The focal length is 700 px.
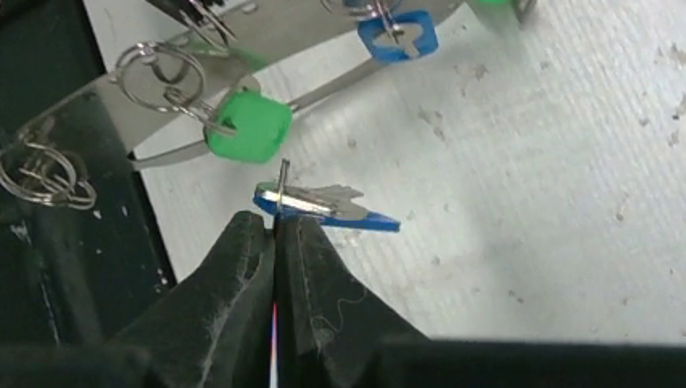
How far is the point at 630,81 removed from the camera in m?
0.255

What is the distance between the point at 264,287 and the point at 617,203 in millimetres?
185

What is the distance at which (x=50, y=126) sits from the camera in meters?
0.183

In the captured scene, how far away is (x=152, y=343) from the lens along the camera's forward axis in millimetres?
78

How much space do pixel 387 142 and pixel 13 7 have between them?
19.6cm

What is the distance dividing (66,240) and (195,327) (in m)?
0.258

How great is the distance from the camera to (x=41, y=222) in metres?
0.321

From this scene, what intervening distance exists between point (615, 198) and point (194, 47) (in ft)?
0.531

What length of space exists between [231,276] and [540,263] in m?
0.181

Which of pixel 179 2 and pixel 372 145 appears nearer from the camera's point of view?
pixel 179 2

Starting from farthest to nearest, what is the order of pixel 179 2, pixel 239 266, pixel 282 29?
1. pixel 282 29
2. pixel 179 2
3. pixel 239 266

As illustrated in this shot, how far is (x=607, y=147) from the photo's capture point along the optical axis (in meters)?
0.256

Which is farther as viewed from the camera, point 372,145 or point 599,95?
point 372,145

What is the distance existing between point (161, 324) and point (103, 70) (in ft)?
0.864

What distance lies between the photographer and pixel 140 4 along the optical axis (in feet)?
1.026

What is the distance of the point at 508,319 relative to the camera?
26.4 centimetres

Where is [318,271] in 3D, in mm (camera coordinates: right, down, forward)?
(-4, 12, 107)

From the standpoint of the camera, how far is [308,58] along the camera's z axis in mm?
288

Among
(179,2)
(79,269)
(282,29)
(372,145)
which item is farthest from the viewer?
(79,269)

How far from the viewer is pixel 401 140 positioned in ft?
0.908

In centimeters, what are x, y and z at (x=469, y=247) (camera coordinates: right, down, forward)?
(4.7, 1.9, 26.9)

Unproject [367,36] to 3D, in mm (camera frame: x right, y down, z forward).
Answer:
(7, -46, 201)

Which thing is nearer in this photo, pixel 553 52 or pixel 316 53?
pixel 553 52
